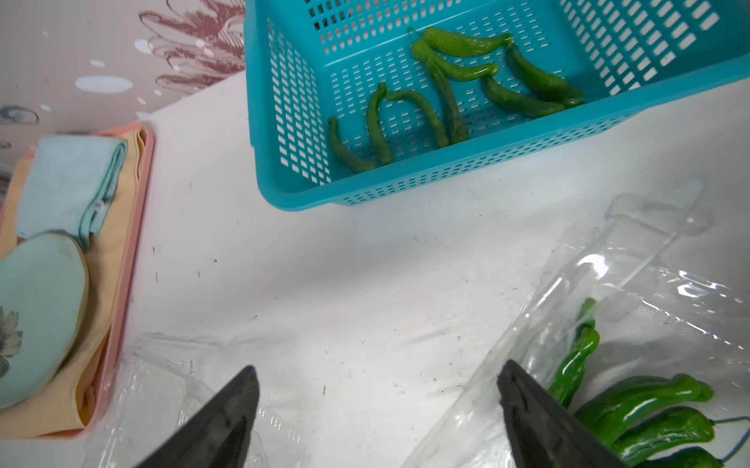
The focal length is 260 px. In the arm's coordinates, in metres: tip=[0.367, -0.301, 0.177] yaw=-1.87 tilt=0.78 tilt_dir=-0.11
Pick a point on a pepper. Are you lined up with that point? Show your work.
Pepper: pixel (412, 96)
Going straight down, the gripper lands at: (405, 339)
Offset right in the image ~ 0.017 m
Offset up in the image ~ 0.236 m
Image right, in the arm's axes = (cos(yaw), sin(yaw)) = (cos(-1.87), sin(-1.87)) = (-0.295, -0.956)
Image up, in the arm's axes = (-sin(yaw), cos(yaw)) = (0.956, -0.295)
Move = offset right * image right + offset up * image up = 0.017 * (-0.295, -0.956) + 0.236 * (0.956, -0.295) = (0.221, -0.086) m
New position = tip + move = (0.367, -0.301) + (0.221, -0.086) = (0.588, -0.387) m
Distance to move = sqrt(0.221**2 + (-0.086)**2) = 0.237 m
Lined up (within 0.02 m)? 0.237 >= 0.02, so no
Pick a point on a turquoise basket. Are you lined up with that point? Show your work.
Turquoise basket: pixel (641, 54)
Going straight down, the gripper lands at: (405, 339)
Offset right in the image ~ 0.208 m
Offset up in the image ~ 0.216 m
Image right, in the arm's axes = (cos(yaw), sin(yaw)) = (cos(-1.87), sin(-1.87)) = (-0.295, -0.956)
Image up, in the arm's axes = (-sin(yaw), cos(yaw)) = (0.956, -0.295)
Move = offset right * image right + offset up * image up = 0.208 * (-0.295, -0.956) + 0.216 * (0.956, -0.295) = (0.145, -0.263) m
New position = tip + move = (0.367, -0.301) + (0.145, -0.263) = (0.512, -0.564) m
Distance to move = sqrt(0.145**2 + (-0.263)**2) = 0.300 m
Lined up (within 0.02 m)? 0.300 >= 0.02, so no
